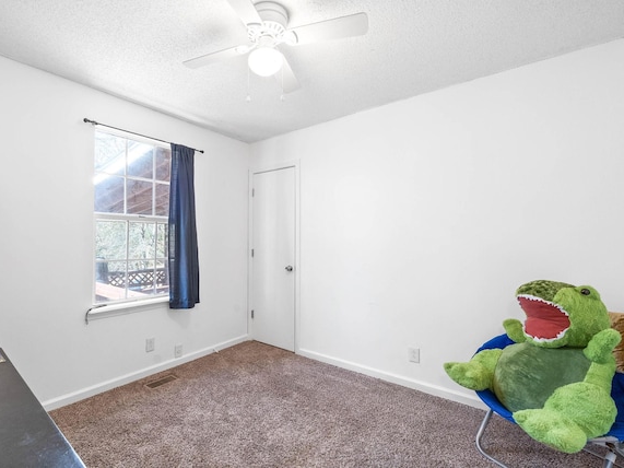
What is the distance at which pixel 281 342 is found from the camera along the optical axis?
3.47 m

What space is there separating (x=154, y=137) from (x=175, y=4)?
150 centimetres

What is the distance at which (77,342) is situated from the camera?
2.34 m

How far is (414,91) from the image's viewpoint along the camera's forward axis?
8.23 feet

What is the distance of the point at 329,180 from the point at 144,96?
175 cm

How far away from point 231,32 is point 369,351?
263 centimetres

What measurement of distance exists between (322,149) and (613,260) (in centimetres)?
234

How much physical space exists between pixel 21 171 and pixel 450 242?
308cm

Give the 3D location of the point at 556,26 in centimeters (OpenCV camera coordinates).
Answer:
(136, -116, 176)

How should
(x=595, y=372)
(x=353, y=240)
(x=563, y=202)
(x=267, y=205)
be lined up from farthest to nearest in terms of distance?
(x=267, y=205)
(x=353, y=240)
(x=563, y=202)
(x=595, y=372)

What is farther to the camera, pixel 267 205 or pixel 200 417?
pixel 267 205

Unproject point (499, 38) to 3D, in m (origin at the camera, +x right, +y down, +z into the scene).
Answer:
(1.11, -1.16, 1.86)

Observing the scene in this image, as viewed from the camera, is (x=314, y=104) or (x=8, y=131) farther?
(x=314, y=104)

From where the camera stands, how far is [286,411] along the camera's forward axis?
2.21 meters

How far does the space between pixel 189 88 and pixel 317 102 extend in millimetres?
1034

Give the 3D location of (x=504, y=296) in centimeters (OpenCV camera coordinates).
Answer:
(134, 44, 219)

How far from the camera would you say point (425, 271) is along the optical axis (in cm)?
252

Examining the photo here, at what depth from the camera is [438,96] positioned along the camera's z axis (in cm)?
247

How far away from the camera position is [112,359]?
2.54 metres

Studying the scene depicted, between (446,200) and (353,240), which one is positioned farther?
(353,240)

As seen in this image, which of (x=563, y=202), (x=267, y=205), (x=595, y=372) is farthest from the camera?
(x=267, y=205)

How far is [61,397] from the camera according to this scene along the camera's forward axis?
88.3 inches

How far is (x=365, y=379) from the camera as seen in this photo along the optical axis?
271cm
